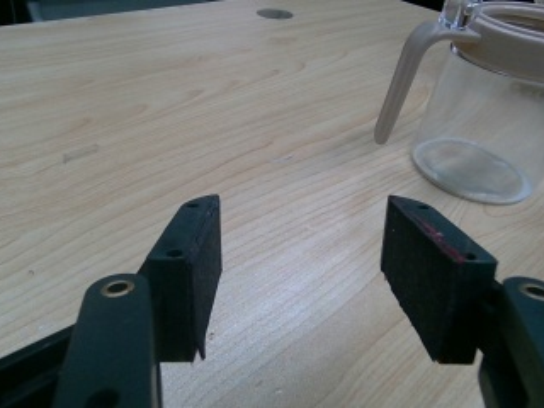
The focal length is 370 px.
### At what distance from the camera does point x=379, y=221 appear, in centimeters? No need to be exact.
20 centimeters

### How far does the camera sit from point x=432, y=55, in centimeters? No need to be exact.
42 centimeters

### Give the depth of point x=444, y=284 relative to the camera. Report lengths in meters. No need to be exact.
0.07 meters

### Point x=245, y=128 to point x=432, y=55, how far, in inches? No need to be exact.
11 inches

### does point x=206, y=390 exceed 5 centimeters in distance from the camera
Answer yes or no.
yes

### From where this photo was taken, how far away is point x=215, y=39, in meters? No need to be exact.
0.40 meters

